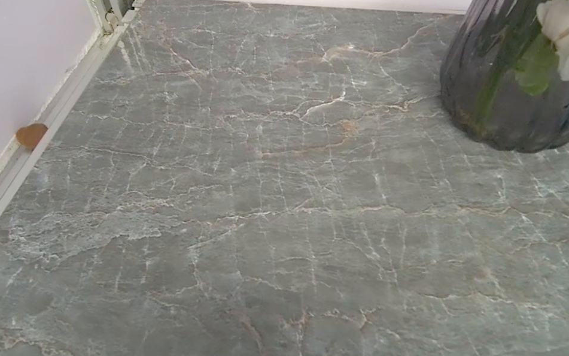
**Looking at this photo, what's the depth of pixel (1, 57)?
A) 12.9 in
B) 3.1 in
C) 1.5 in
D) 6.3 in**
A

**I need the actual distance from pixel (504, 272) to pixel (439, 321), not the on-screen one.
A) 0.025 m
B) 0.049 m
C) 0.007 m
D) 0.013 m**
B

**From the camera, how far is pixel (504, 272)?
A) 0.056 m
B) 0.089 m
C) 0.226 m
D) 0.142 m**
C

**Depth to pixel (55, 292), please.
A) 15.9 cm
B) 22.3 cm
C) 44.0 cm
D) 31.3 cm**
B

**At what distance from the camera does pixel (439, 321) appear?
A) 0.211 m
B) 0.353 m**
A

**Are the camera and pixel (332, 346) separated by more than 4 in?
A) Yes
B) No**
A

